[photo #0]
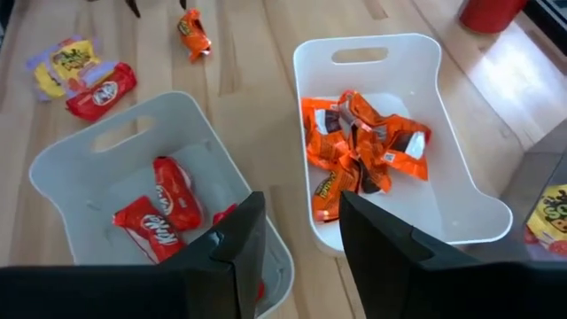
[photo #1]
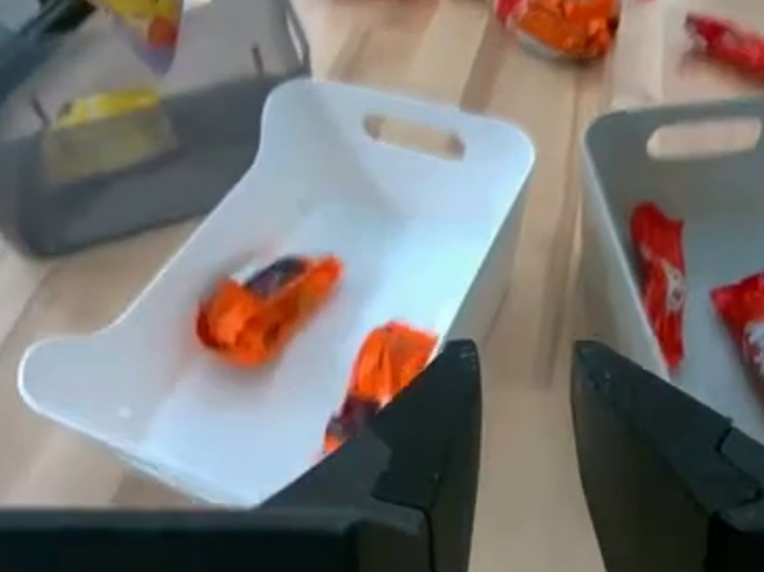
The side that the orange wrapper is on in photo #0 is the left.
